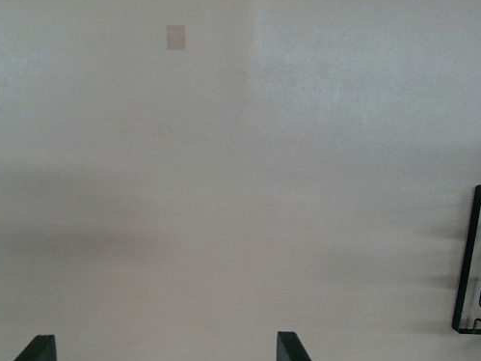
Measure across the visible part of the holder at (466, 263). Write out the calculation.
Actual size ~ 22.3 cm
Opposite edges: (474, 188), (474, 334)
Size in pixels = 334 - 188 = 146 px
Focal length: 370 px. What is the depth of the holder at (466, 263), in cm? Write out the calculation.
Depth = focal length * actual size / size in pixels = 370 * 22.3 / 146 = 56.5 cm
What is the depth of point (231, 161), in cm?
51.2
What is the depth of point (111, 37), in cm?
47.7
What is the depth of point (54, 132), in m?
0.502
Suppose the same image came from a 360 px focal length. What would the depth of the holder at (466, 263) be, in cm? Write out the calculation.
Depth = focal length * actual size / size in pixels = 360 * 22.3 / 146 = 55.0 cm
